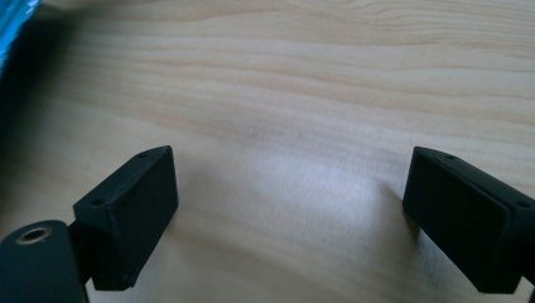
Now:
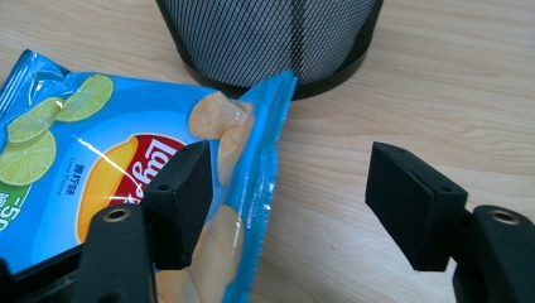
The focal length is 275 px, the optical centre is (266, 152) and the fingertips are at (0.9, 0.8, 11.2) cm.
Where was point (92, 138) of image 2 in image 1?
out of view
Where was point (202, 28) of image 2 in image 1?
out of view
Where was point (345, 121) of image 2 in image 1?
[194, 3]
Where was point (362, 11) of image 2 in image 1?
out of view
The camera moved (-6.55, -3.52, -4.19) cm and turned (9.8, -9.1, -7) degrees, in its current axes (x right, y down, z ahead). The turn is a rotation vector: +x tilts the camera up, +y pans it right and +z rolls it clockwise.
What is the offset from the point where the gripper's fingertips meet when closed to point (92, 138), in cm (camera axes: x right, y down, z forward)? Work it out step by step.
In image 1: out of view, so can't triangulate
Depth by eye: about 18.0 cm
Right of the camera = (x - centre x) * depth / focal length = (92 - 266) * 18.0 / 275 = -11.4 cm
Down from the camera = (y - centre y) * depth / focal length = (138 - 152) * 18.0 / 275 = -0.9 cm
Offset = (right, down, depth) - fingertips = (-11.4, -0.9, 18.0) - (0.9, 0.8, 11.2) = (-12.3, -1.7, 6.8) cm
If I closed now, would that point be between the fingertips? no
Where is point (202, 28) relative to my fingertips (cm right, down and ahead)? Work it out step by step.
In image 1: out of view, so can't triangulate
Depth by eye: about 19.2 cm
Right of the camera = (x - centre x) * depth / focal length = (202 - 266) * 19.2 / 275 = -4.5 cm
Down from the camera = (y - centre y) * depth / focal length = (28 - 152) * 19.2 / 275 = -8.7 cm
Offset = (right, down, depth) - fingertips = (-4.5, -8.7, 19.2) - (0.9, 0.8, 11.2) = (-5.4, -9.5, 8.0) cm
If I closed now, would that point be between the fingertips? no
